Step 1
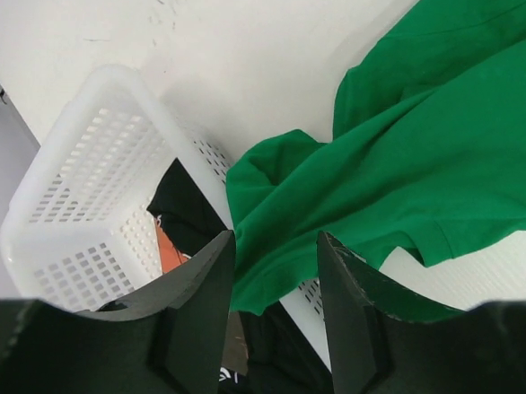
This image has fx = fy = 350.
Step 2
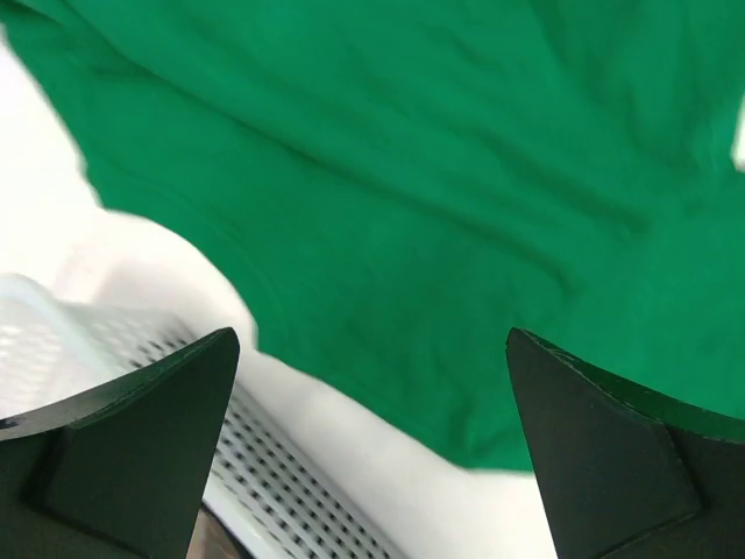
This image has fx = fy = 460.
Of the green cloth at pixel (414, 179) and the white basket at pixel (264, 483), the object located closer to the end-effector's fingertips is the green cloth.
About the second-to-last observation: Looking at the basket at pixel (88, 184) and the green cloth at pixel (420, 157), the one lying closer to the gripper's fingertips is the green cloth.
